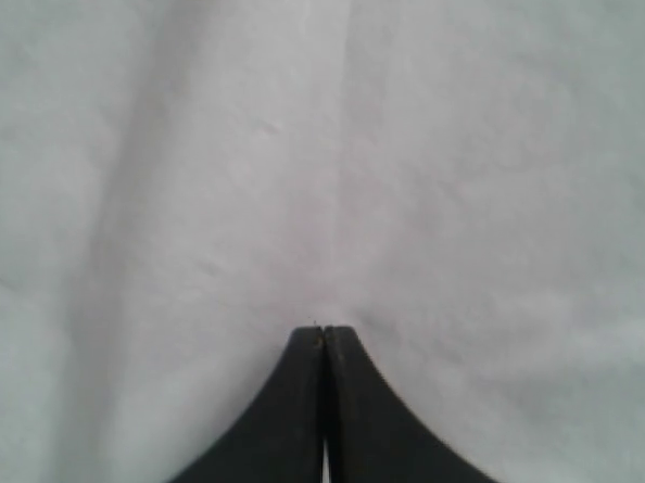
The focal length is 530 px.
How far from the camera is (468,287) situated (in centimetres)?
13.3

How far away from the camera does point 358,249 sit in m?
0.132

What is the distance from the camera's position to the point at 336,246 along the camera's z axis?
0.434 ft

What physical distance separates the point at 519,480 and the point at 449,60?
0.105 meters

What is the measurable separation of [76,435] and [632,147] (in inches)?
5.98

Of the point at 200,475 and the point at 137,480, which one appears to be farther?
the point at 137,480

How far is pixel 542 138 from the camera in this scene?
127mm

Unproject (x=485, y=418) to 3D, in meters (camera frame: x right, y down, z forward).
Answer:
(0.041, 0.045, 0.138)

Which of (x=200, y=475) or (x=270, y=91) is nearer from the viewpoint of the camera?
(x=200, y=475)

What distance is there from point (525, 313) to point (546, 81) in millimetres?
56

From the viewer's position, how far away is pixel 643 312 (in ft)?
0.435

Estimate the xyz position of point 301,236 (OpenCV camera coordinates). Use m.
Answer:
(-0.005, -0.001, 0.131)

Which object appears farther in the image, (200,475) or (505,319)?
(505,319)

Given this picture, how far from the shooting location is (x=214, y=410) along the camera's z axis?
13.6 cm

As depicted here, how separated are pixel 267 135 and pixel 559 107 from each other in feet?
0.226

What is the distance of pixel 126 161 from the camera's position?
12.6cm

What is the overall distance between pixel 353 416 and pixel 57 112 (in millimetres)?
99

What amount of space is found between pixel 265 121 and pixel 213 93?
13mm

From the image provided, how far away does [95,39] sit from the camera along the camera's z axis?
0.402ft

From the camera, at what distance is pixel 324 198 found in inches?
5.13

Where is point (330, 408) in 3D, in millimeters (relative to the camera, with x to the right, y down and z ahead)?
(1, 31, 99)
